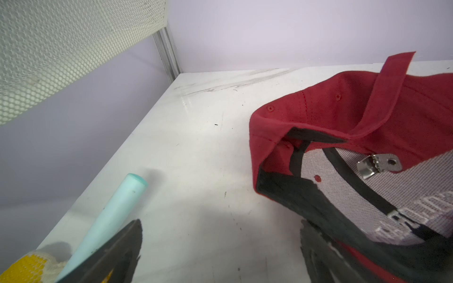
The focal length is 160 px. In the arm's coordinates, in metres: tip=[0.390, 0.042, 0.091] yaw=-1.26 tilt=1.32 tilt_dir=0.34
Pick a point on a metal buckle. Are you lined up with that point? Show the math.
Metal buckle: at (376, 163)
Going straight down, the gripper lands at: (234, 262)
Offset right in the image: about 0.150 m
Offset up in the image: about 0.066 m
Image right, in the arm's axes = (cos(yaw), sin(yaw)) = (cos(-1.26), sin(-1.26)) = (0.306, -0.952)
Image up, in the arm's axes = (-sin(yaw), cos(yaw)) = (0.952, 0.306)
Move = offset right * image right + offset up * image up = 0.150 * (0.306, -0.952) + 0.066 * (0.952, 0.306) = (0.109, -0.123) m
Goal = tip + move = (0.390, 0.042) + (0.109, -0.123) = (0.499, -0.081) m
Length of the move = sqrt(0.109^2 + (-0.123)^2) = 0.164 m
Lined up (within 0.02 m)? 0.164 >= 0.02, so no
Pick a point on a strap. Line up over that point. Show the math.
Strap: at (373, 197)
Going straight down, the gripper lands at: (234, 262)
Offset right in the image: about 0.139 m
Offset up in the image: about 0.041 m
Image right, in the arm's axes = (cos(yaw), sin(yaw)) = (cos(-1.26), sin(-1.26)) = (0.306, -0.952)
Image up, in the arm's axes = (-sin(yaw), cos(yaw)) = (0.952, 0.306)
Move = offset right * image right + offset up * image up = 0.139 * (0.306, -0.952) + 0.041 * (0.952, 0.306) = (0.082, -0.120) m
Goal = tip + move = (0.390, 0.042) + (0.082, -0.120) = (0.472, -0.078) m
Length of the move = sqrt(0.082^2 + (-0.120)^2) = 0.145 m
Lined up before moving (within 0.02 m)? 0.145 >= 0.02, so no
